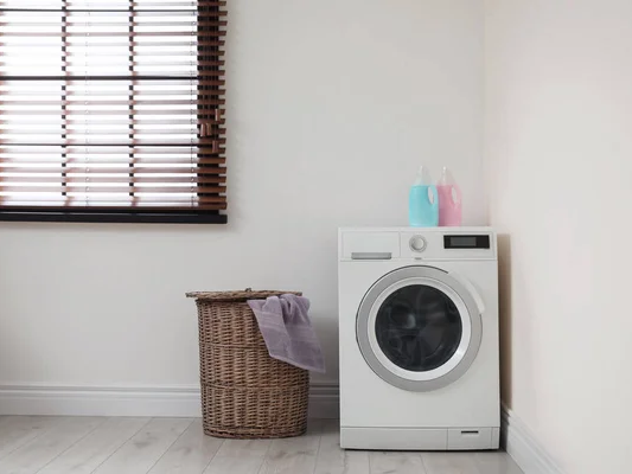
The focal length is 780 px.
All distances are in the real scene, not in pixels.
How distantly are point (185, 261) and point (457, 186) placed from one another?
115 centimetres

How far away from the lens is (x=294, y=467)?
245 cm

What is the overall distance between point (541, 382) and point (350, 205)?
1.19 meters

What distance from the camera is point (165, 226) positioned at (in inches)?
127

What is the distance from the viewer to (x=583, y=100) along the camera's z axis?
1897mm

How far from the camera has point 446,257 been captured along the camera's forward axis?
270 centimetres

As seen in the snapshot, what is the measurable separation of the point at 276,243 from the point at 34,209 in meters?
1.02

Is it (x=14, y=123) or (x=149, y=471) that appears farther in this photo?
(x=14, y=123)

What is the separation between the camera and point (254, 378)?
2837mm

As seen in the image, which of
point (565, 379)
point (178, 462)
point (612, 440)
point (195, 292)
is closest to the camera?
point (612, 440)

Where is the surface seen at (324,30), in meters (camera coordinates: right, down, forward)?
(0.03, -0.86, 3.22)

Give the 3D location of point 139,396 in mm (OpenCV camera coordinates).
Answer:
(-724, 654, 3186)

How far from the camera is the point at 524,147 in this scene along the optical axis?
2.51 meters

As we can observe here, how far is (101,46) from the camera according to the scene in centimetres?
324

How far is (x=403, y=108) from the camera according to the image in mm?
3203

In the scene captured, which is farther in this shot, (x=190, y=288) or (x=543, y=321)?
(x=190, y=288)

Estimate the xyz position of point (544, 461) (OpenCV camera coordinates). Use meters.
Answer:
(0.65, 0.64, 2.22)

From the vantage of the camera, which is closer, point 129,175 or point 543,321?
point 543,321

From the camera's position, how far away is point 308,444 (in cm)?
276

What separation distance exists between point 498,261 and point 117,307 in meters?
1.55

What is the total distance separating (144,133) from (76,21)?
55cm

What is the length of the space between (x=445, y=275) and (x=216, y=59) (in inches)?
52.0

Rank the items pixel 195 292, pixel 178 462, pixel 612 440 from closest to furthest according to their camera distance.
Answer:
pixel 612 440 < pixel 178 462 < pixel 195 292
